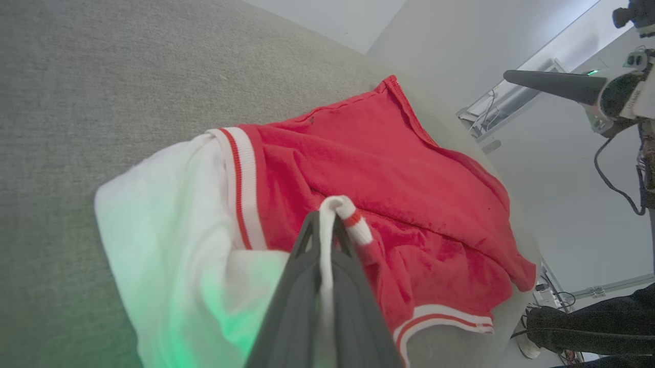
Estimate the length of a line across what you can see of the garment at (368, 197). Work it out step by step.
True size ≈ 20.3 cm
Opposite edges: (338, 102), (411, 334)
Apparent size = √((411 − 338)² + (334 − 102)²) = 243 px
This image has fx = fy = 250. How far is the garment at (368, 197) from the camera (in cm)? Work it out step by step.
Depth = focal length × true size ÷ apparent size = 250 × 20.3 ÷ 243 = 20.9 cm
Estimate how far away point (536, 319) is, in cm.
70.6
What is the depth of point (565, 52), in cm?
94.4
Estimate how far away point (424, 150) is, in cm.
30.3
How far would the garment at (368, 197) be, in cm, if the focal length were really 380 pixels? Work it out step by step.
Depth = focal length × true size ÷ apparent size = 380 × 20.3 ÷ 243 = 31.7 cm
